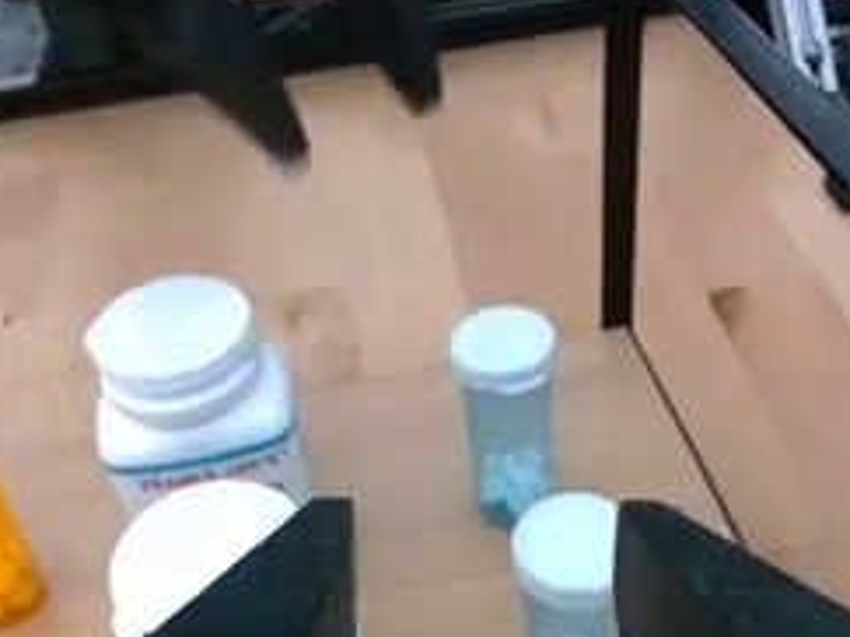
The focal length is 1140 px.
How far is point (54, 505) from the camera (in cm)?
34.9
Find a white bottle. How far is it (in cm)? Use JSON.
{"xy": [201, 397], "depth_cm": 26.7}
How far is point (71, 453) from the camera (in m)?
0.43
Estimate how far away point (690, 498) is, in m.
0.32
